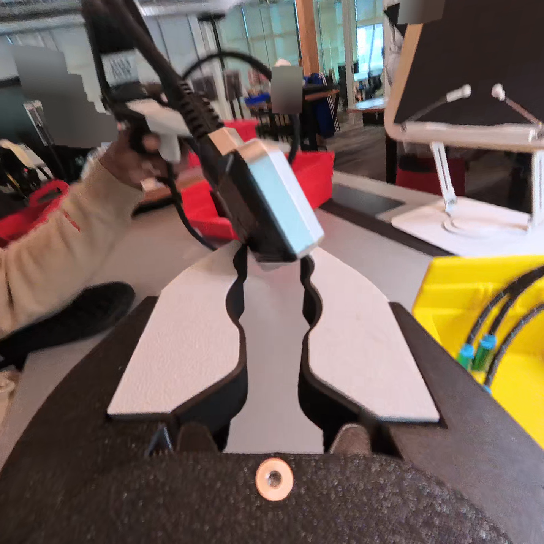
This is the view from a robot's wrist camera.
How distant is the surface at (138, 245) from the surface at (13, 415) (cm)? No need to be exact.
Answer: Around 43 centimetres
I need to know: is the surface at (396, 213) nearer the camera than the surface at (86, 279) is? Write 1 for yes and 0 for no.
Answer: 0
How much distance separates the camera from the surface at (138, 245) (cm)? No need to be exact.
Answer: Around 71 centimetres
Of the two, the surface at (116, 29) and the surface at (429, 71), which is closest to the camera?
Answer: The surface at (116, 29)
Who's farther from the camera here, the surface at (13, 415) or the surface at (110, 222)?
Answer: The surface at (110, 222)
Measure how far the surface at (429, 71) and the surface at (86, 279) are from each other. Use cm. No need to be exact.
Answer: Around 59 centimetres
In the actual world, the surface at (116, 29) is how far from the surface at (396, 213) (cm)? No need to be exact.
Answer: Around 51 centimetres
